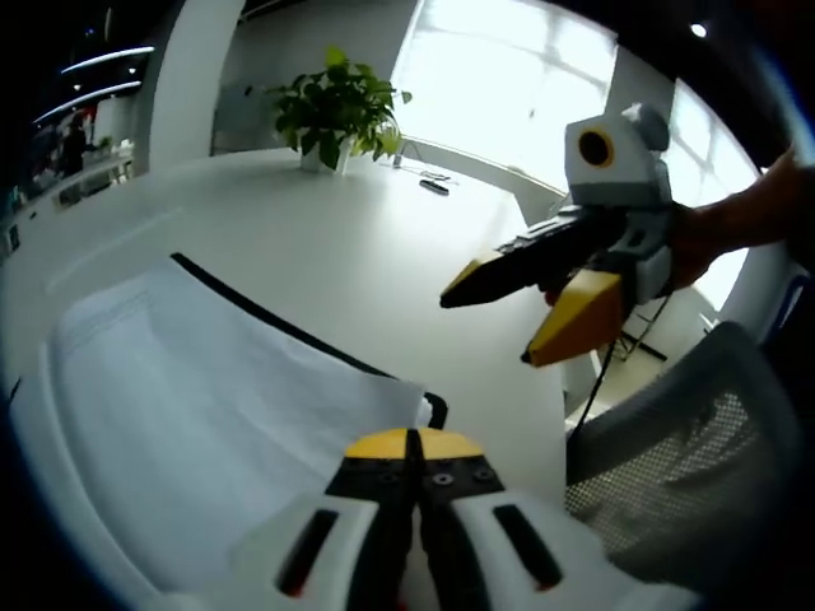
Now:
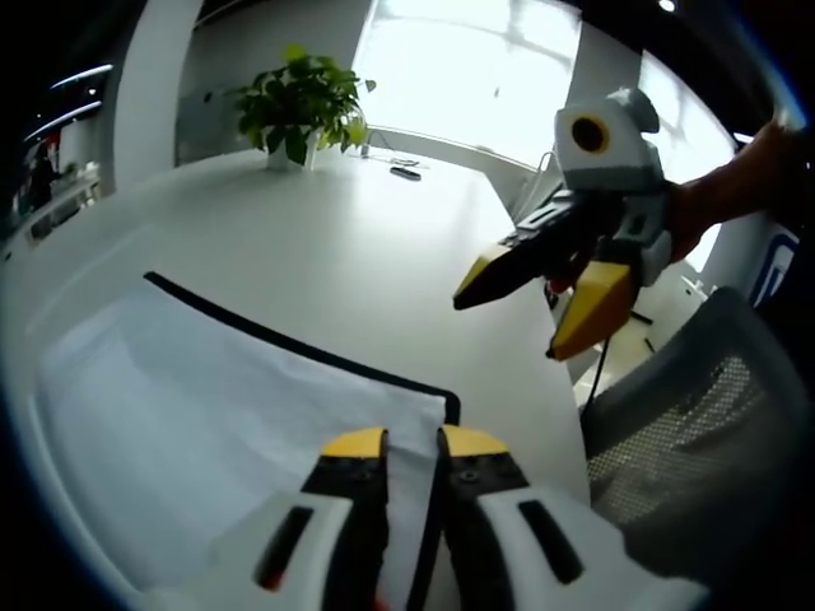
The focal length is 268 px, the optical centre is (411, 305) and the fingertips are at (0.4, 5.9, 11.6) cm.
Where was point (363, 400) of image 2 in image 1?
[359, 395]
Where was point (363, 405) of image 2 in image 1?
[360, 400]
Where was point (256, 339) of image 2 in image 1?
[269, 326]
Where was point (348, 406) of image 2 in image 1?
[348, 400]
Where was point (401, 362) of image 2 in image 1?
[403, 365]
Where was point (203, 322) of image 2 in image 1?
[222, 306]
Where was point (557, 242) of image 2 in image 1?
[554, 255]
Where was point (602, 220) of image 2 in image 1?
[604, 235]
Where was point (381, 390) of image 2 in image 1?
[374, 387]
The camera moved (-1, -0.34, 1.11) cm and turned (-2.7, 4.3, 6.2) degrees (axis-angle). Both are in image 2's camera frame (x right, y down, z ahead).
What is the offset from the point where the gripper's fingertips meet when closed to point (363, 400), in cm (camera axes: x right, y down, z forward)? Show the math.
Match in image 1: (359, 395)
Lens distortion: small
Corrected for the turn = (359, 395) rotated by (2.7, -4.3, -6.2) degrees = (348, 389)
Parallax in x = 348 − 363 = -15 px
Pixels from centre = 348 − 411 = -63 px
Depth = (focal length × move right − pixels from centre × move ahead) ÷ parallax = (268 × (-1) − (-63) × 1.11) ÷ (-15) = (-268 − (-69.93)) ÷ (-15) = -198.07 ÷ (-15) = 13.2 cm
Right of the camera ≈ -2.5 cm
Down from the camera ≈ 5.0 cm
From the fingertips = (right, down, depth) − fingertips = (-2.5, 5.0, 13.2) − (0.4, 5.9, 11.6) = (-2.9, -0.9, 1.6) cm
If I closed now, would that point be between the fingertips? no
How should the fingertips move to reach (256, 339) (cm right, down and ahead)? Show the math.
Match in image 1: (269, 326)
Lens distortion: too large to triangulate
Estimated depth ≈ 15.1 cm
Right of the camera ≈ -10.0 cm
Down from the camera ≈ 2.2 cm
From the fingertips = (right, down, depth) − fingertips = (-10.0, 2.2, 15.1) − (0.4, 5.9, 11.6) = (-10.4, -3.7, 3.5) cm
If I closed now, would that point be between the fingertips? no
